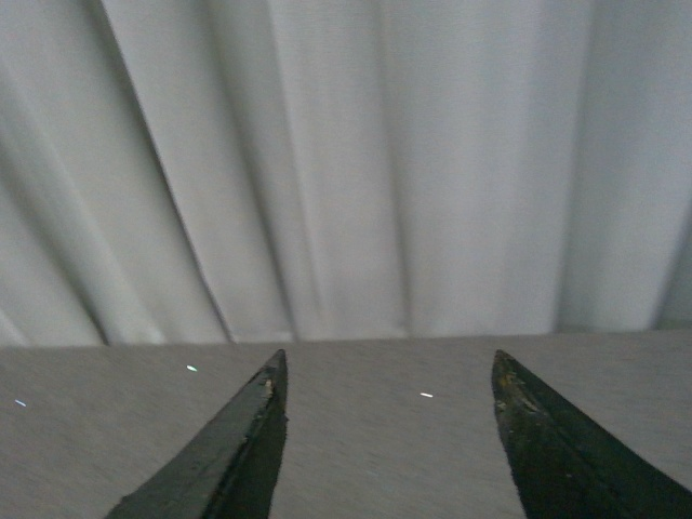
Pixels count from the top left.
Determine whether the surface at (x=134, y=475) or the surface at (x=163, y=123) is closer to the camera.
the surface at (x=163, y=123)
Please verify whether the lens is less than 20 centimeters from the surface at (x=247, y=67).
no
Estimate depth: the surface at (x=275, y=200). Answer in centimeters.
43.9 centimeters
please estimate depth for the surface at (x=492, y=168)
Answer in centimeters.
38.5 centimeters
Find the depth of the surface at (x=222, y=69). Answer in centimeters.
37.0 centimeters
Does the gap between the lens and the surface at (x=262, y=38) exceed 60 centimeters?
no
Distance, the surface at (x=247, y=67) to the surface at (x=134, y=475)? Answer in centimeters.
40.4 centimeters
